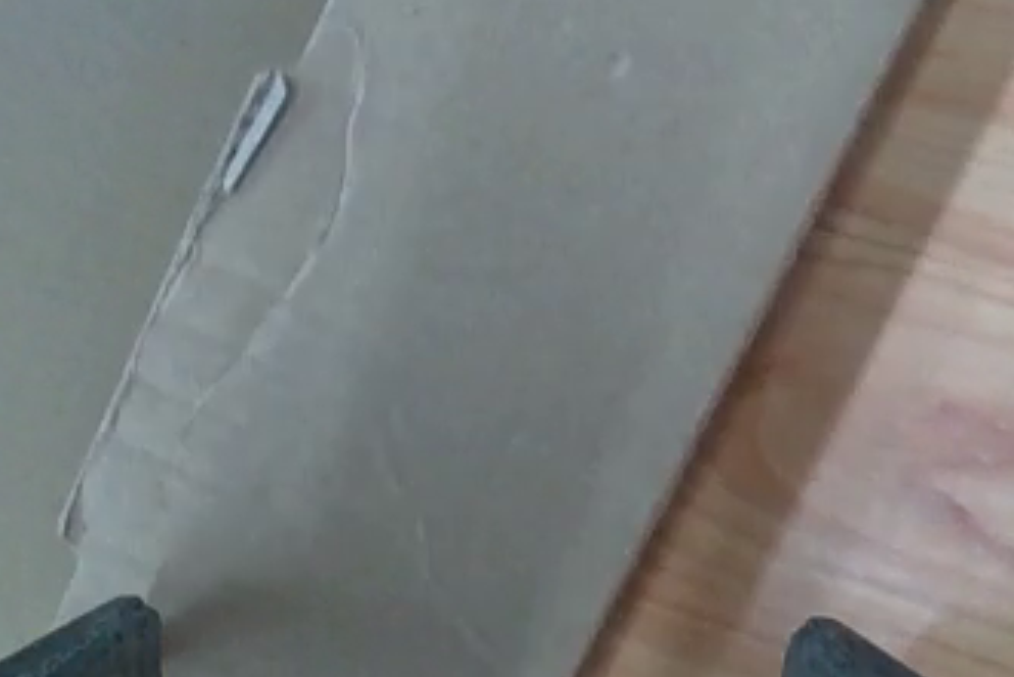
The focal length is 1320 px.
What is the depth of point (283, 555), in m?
0.158
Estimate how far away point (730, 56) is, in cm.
15.9
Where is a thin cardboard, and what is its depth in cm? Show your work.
Position in the image: (522, 173)
Edges: (158, 303), (634, 549)
Span in the image = √((634 − 158)² + (549 − 303)²) = 536 px
Physical span ≈ 6.9 cm
Depth = focal length × physical span ÷ span in the image = 1320 × 6.9 ÷ 536 = 17.0 cm
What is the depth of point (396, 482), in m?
0.161
